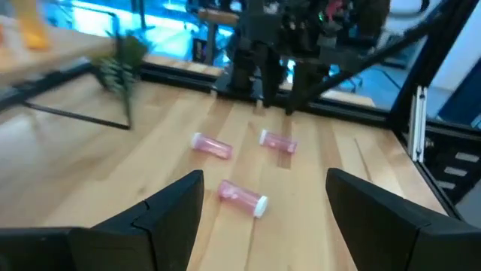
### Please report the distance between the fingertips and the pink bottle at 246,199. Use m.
0.199 metres.

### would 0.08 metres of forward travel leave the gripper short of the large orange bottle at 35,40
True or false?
true

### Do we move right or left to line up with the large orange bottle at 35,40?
left

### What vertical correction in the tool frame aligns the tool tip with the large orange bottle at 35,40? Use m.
Offset is 0.065 metres up.

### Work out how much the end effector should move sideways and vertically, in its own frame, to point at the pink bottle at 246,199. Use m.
It's 0.007 metres left and 0.119 metres down.

